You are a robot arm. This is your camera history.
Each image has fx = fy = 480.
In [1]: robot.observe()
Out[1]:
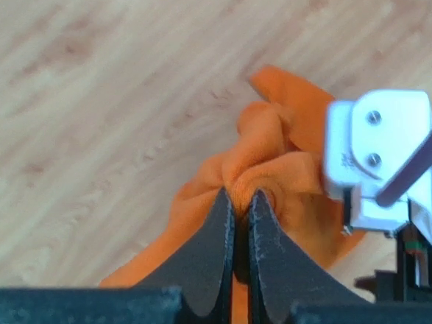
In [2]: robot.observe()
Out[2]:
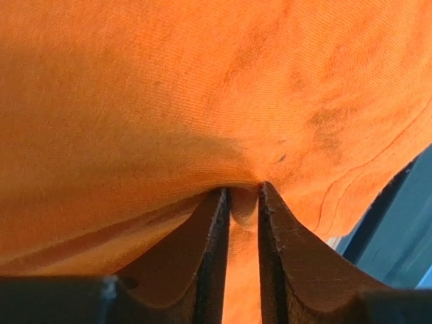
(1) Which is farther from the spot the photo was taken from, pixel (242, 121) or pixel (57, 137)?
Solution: Probably pixel (242, 121).
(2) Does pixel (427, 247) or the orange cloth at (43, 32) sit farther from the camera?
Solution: Pixel (427, 247) is the farther one.
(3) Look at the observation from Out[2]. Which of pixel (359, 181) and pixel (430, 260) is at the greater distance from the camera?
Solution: Pixel (430, 260).
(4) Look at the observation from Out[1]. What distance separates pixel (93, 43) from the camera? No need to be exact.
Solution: About 62cm.
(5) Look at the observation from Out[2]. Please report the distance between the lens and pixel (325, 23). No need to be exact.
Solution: Maybe 13cm.
